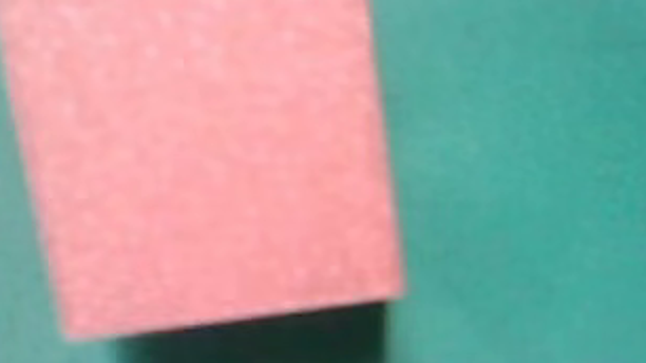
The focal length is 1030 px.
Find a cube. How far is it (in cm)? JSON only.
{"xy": [197, 110], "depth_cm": 8.6}
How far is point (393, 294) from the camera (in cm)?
9.2
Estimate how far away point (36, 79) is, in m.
0.084
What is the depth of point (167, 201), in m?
0.088
